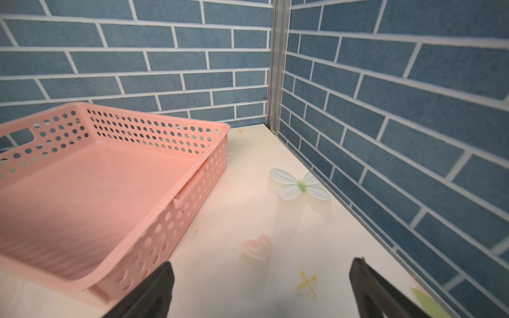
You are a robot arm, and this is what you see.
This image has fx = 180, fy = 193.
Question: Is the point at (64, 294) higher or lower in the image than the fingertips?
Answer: The point at (64, 294) is lower in the image.

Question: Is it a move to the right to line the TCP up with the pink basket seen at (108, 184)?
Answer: No

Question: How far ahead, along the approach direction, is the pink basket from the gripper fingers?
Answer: It's 189 millimeters.

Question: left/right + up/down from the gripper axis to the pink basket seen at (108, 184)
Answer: Move 251 millimeters to the left and 74 millimeters down.

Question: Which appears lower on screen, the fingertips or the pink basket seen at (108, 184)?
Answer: The fingertips are lower in the 2D image.

